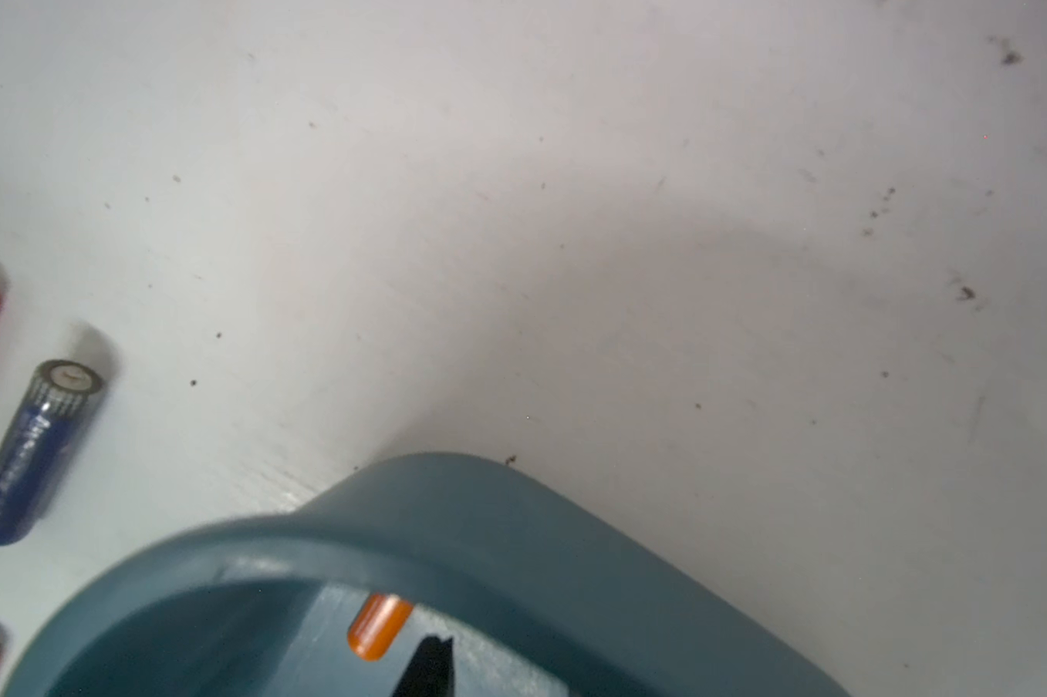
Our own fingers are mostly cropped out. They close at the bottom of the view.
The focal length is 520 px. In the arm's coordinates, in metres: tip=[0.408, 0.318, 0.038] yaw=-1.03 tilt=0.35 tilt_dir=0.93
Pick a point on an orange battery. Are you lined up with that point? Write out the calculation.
Orange battery: at (378, 623)
Going straight down, the gripper lands at: (516, 588)
Gap right in the image ≈ -0.032 m
Gap up in the image ≈ -0.008 m
Image right, in the arm's axes = (cos(yaw), sin(yaw)) = (cos(-1.03), sin(-1.03)) = (0.515, -0.857)
Image up, in the arm's axes = (-sin(yaw), cos(yaw)) = (0.857, 0.515)
Move = gap right × image right + gap up × image up = -0.032 × (0.515, -0.857) + (-0.008) × (0.857, 0.515) = (-0.023, 0.023) m
New position = tip + move = (0.408, 0.318) + (-0.023, 0.023) = (0.385, 0.341) m
Distance to move = √((-0.023)² + 0.023²) = 0.033 m
Lined up (within 0.02 m)? 0.033 ≥ 0.02, so no
